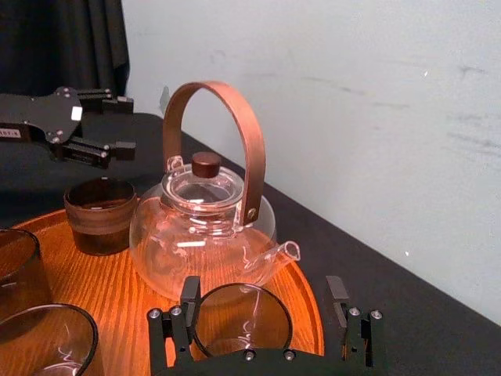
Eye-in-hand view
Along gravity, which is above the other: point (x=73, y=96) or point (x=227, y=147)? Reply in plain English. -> It's point (x=73, y=96).
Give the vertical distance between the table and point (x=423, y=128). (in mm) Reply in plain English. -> It's 159 mm up.
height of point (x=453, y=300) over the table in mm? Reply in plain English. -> It's 0 mm up.
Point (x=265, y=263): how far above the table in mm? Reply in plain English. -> Its height is 62 mm.
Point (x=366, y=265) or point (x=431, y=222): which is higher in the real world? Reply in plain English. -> It's point (x=431, y=222).
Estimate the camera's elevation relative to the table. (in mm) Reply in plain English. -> The camera is at 234 mm.
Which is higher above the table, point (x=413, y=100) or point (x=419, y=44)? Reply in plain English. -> Point (x=419, y=44) is higher.
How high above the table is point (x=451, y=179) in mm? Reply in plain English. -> Its height is 117 mm.
